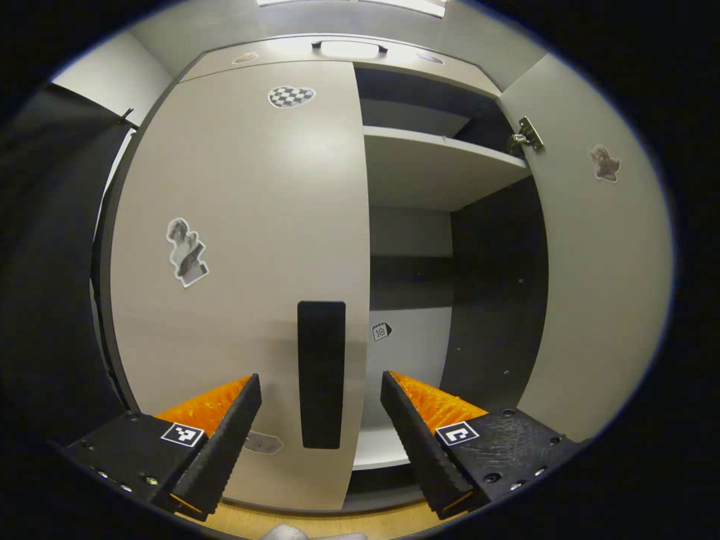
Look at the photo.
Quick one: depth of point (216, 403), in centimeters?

9.1 centimeters.

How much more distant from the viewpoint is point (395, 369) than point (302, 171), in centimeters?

28.9 centimeters.

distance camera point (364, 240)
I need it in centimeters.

18.5 centimeters.

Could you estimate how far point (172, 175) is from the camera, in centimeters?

15.3 centimeters.

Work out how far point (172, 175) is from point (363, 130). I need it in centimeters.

18.5 centimeters.

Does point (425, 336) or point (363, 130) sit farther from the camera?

Point (425, 336).

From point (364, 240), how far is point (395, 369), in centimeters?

39.4 centimeters.

